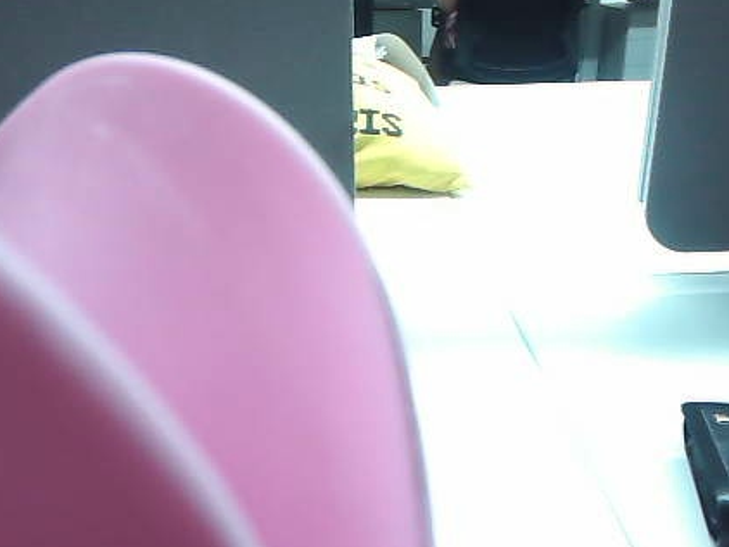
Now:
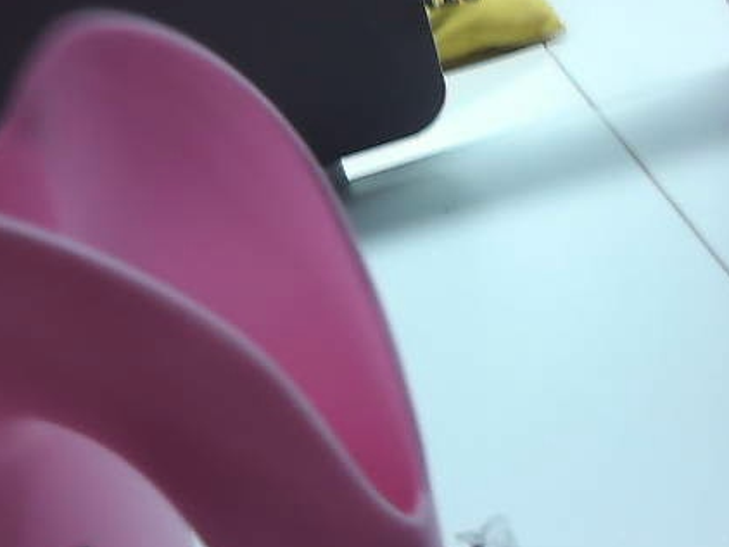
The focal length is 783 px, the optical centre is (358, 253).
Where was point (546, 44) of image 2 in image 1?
[453, 197]
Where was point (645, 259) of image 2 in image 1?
[530, 470]
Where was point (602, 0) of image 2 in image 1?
[512, 168]
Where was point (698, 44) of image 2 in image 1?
[598, 241]
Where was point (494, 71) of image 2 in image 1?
[401, 210]
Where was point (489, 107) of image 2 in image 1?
[390, 248]
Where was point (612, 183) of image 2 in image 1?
[504, 369]
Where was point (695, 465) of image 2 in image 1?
out of view
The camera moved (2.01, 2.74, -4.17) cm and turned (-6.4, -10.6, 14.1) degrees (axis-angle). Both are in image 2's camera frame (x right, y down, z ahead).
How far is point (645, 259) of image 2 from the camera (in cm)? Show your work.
Match in image 1: (530, 470)
Lens distortion: small
With the camera's turn undone = (530, 470) rotated by (6.4, 10.6, -14.1) degrees = (724, 322)
Disparity in x = 724 − 645 = 79 px
Pixels from centre = 724 − 358 = 366 px
Depth = (focal length × move right − pixels from centre × move ahead) ÷ disparity = (783 × 2.01 − 366 × (-4.17)) ÷ 79 = (1573.83 − (-1526.22)) ÷ 79 = 3100.05 ÷ 79 = 39.2 cm
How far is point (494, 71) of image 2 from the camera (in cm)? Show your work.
Match in image 1: (401, 210)
Lens distortion: small
With the camera's turn undone = (401, 210) rotated by (6.4, 10.6, -14.1) degrees = (526, 92)
Disparity in x = 526 − 494 = 32 px
Pixels from centre = 526 − 358 = 168 px
Depth = (focal length × move right − pixels from centre × move ahead) ÷ disparity = (783 × 2.01 − 168 × (-4.17)) ÷ 32 = (1573.83 − (-700.56)) ÷ 32 = 2274.39 ÷ 32 = 71.1 cm
